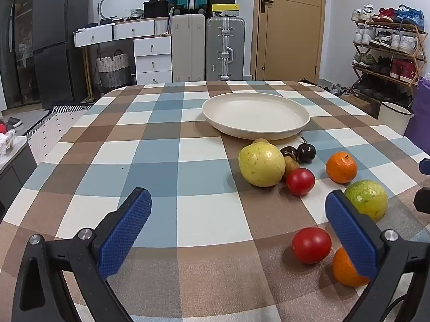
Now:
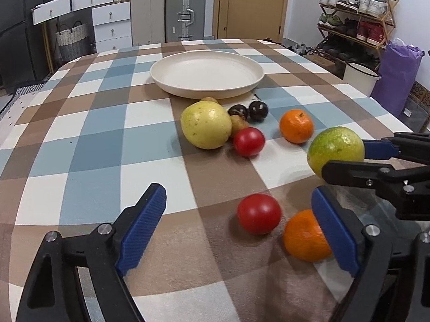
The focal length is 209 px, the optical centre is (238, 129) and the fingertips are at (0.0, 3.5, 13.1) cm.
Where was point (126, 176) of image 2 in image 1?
[182, 207]
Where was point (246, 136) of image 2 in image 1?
[298, 176]
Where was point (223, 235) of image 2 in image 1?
[276, 264]
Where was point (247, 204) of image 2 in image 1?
[301, 236]
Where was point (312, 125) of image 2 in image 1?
[356, 166]
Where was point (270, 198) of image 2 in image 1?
[322, 231]
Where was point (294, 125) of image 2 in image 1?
[340, 167]
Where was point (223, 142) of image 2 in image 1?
[277, 181]
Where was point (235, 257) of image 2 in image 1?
[287, 283]
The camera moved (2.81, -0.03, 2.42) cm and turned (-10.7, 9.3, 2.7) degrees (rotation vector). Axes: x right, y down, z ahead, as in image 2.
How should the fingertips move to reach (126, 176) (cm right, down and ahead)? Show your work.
Same point in image 1: (182, 207)
Lens distortion: too large to triangulate
Depth ≈ 22.0 cm
Right of the camera ≈ -13.3 cm
Down from the camera ≈ 5.7 cm
From the fingertips = (right, down, depth) − fingertips = (-13.3, 5.7, 22.0) − (0.0, 3.5, 13.1) = (-13.3, 2.2, 8.9) cm
Between the fingers? no
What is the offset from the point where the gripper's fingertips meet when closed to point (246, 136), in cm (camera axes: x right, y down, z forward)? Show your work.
Same point in image 1: (298, 176)
Lens distortion: too large to triangulate
Depth ≈ 25.8 cm
Right of the camera = (x − centre x) × depth ÷ focal length = (246 − 238) × 25.8 ÷ 209 = 1.0 cm
Down from the camera = (y − centre y) × depth ÷ focal length = (136 − 129) × 25.8 ÷ 209 = 0.9 cm
From the fingertips = (right, down, depth) − fingertips = (1.0, 0.9, 25.8) − (0.0, 3.5, 13.1) = (1.0, -2.6, 12.7) cm
Between the fingers? no
